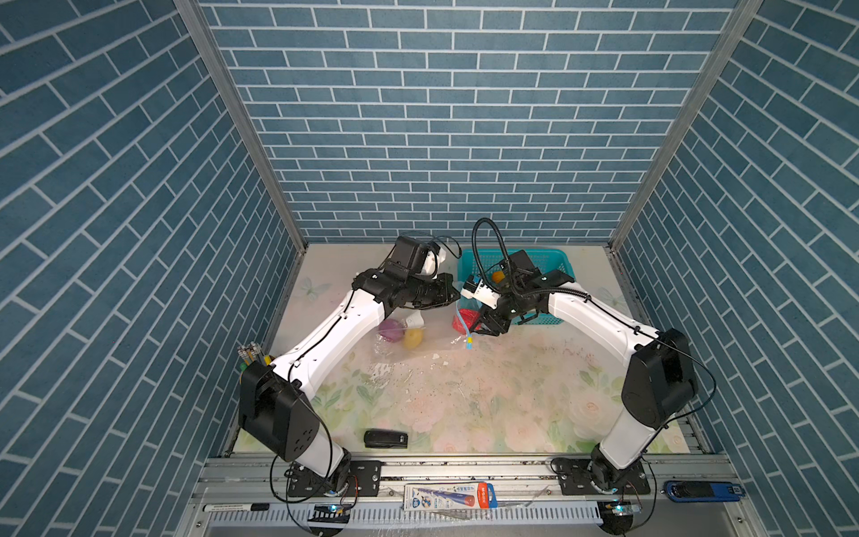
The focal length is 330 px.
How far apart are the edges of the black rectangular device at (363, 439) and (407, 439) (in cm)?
10.3
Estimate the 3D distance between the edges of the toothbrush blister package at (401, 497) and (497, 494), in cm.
21.2
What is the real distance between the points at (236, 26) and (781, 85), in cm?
116.5
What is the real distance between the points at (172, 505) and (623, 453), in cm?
91.4
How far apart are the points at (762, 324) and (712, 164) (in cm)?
39.8
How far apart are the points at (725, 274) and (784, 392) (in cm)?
26.8
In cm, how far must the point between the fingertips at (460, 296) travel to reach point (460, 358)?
25.1
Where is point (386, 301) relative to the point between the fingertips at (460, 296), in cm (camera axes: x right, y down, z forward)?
-13.3, -0.6, -23.5
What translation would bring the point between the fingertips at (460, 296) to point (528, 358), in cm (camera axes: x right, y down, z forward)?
20.4, 19.1, 16.7
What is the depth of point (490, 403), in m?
0.864
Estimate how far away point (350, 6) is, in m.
0.719
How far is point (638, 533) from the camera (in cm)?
69.0
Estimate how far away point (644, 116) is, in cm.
90.7
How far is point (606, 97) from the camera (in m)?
0.871
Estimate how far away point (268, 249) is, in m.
1.048
